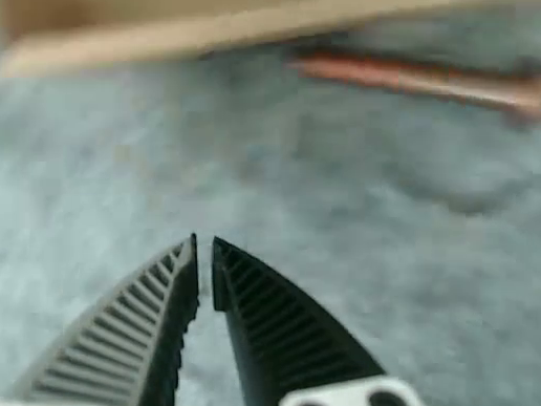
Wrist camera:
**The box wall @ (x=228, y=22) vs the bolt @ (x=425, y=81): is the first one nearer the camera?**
yep

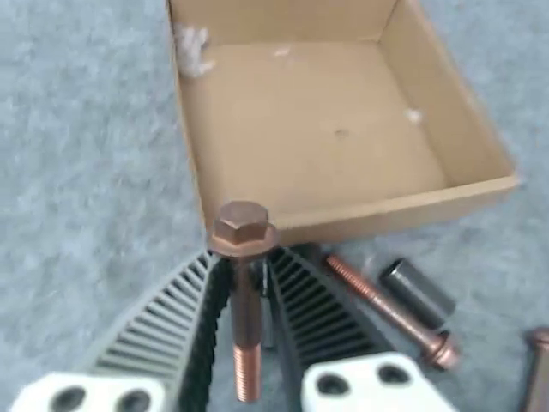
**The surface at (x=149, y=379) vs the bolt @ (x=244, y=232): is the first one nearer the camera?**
yep

